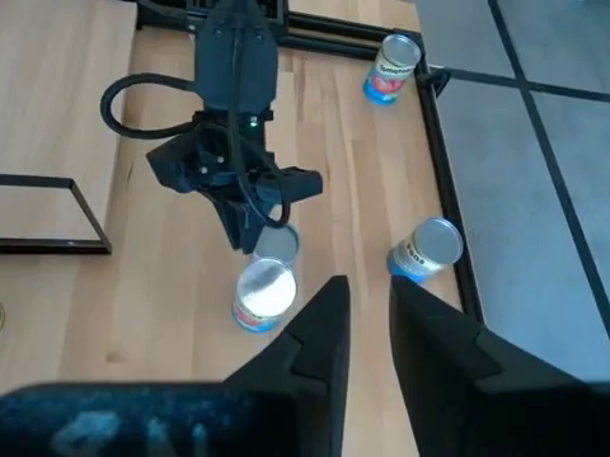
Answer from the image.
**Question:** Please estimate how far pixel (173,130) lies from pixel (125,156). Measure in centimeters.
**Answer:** I'd say 26.7 centimeters.

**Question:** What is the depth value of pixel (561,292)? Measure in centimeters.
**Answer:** Roughly 170.0 centimeters.

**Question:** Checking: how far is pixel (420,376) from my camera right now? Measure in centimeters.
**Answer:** About 8.0 centimeters from the camera.

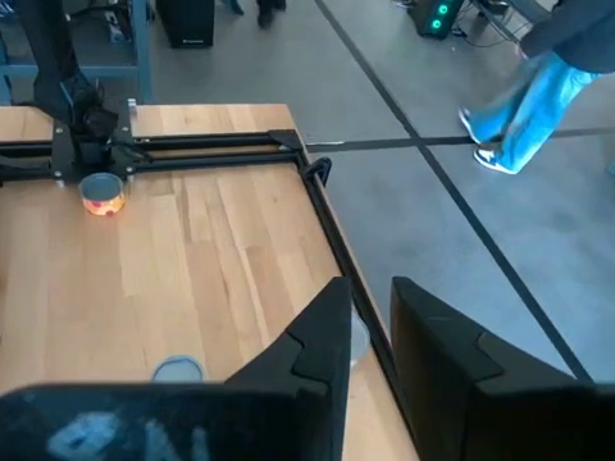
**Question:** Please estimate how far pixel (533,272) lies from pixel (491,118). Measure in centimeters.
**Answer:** I'd say 95.0 centimeters.

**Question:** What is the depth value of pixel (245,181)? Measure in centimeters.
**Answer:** Roughly 79.8 centimeters.

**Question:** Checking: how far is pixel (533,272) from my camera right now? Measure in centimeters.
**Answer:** About 200.2 centimeters from the camera.

